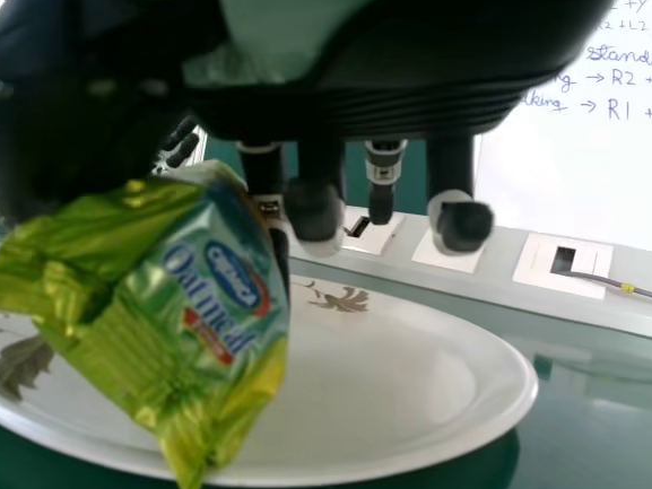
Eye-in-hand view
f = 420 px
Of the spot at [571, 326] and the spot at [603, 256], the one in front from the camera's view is the spot at [571, 326].
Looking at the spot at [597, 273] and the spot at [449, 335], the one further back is the spot at [597, 273].
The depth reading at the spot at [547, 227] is 0.521 meters.
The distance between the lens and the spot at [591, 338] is 0.337 meters.
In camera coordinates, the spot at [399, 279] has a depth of 0.542 meters.
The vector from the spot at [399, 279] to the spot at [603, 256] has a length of 0.257 meters.
